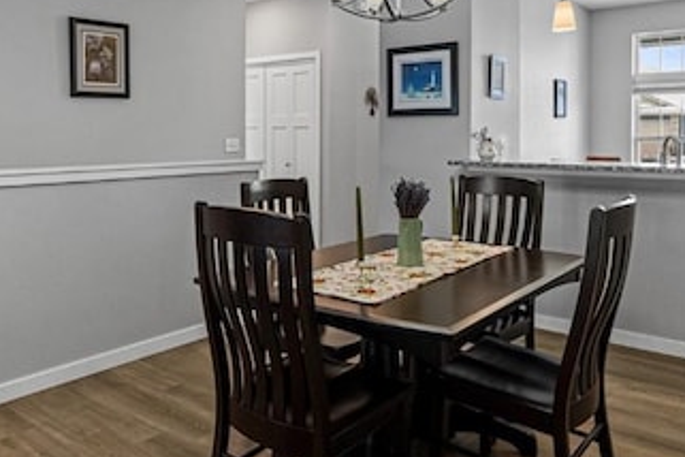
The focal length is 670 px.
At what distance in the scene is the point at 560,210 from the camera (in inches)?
159

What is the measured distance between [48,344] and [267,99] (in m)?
3.52

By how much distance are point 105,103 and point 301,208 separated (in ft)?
5.67

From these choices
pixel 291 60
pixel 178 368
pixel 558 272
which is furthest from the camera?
pixel 291 60

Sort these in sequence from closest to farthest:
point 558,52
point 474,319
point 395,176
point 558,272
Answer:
point 474,319 < point 558,272 < point 395,176 < point 558,52

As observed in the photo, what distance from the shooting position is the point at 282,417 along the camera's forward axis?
6.15 ft

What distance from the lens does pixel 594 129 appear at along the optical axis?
26.5ft

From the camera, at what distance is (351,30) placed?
224 inches

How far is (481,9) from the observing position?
4115mm

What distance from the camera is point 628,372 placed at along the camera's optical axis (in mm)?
3505

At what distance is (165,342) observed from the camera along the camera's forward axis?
3887 mm

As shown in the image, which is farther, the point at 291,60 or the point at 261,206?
the point at 291,60

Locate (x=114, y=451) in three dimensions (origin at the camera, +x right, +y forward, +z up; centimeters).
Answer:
(-88, 268, -85)

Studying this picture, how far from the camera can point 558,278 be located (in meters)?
2.37

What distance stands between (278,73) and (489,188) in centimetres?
354

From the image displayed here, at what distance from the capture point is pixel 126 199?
363cm

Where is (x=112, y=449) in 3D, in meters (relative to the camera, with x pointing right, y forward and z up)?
(-0.90, 2.70, -0.84)

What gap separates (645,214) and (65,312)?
3.14 meters

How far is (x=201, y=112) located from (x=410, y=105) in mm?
1456

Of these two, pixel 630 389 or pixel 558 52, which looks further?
pixel 558 52

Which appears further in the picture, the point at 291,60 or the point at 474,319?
the point at 291,60

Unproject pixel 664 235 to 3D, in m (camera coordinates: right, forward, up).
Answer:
(1.75, 3.73, -0.03)

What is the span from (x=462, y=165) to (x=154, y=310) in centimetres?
203
